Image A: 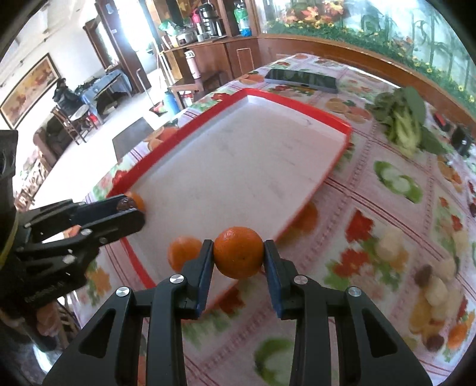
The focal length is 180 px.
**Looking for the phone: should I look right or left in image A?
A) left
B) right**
B) right

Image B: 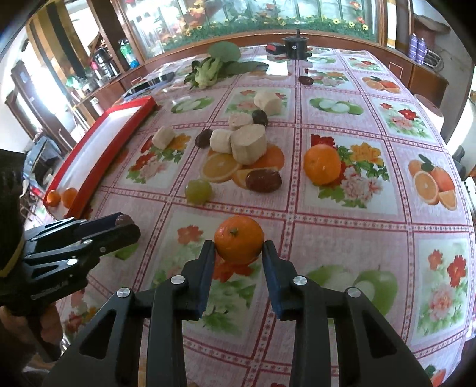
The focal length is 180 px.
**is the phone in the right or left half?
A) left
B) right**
A) left

